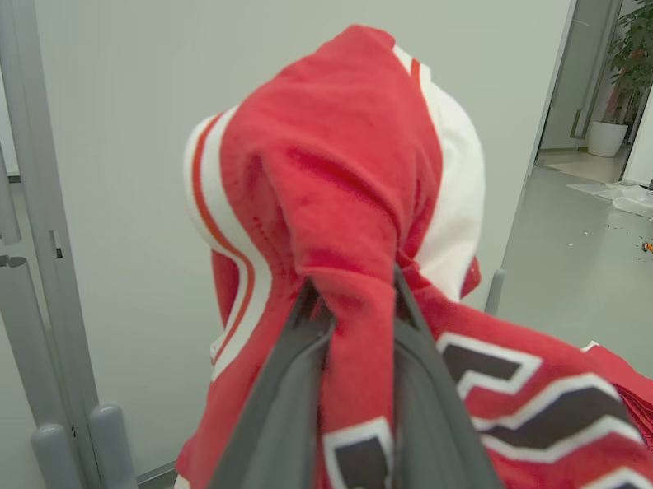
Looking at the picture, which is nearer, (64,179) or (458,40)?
(64,179)

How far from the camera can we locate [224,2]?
0.47 metres

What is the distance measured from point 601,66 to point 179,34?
195.25 inches

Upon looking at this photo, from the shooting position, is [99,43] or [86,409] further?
[86,409]

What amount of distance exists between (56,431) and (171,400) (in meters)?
0.15

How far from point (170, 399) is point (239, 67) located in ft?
1.59

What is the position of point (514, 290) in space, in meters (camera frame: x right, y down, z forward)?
(0.780, 0.190, 1.632)

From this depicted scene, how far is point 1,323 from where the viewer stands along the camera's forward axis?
0.45 metres

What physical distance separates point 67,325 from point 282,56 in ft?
1.41

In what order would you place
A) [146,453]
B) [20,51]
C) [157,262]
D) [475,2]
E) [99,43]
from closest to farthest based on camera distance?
[20,51], [99,43], [157,262], [146,453], [475,2]

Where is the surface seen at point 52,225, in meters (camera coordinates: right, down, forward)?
(-0.299, -0.021, 0.446)

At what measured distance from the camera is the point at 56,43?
0.39 meters

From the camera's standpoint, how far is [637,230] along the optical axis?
2.41 meters

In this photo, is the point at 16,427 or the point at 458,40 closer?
the point at 16,427

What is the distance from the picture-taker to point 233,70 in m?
0.50

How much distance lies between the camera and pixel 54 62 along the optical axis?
39.8cm

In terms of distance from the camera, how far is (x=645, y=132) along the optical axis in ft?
10.22

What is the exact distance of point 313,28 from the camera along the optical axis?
21.25 inches

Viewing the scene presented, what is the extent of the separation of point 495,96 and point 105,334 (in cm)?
81.3

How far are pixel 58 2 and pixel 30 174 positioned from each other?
6.67 inches

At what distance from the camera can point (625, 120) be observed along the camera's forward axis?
3.97 meters

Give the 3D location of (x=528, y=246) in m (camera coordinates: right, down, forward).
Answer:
(1.062, 0.010, 2.068)

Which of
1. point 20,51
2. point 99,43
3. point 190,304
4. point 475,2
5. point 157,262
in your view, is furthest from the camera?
point 475,2
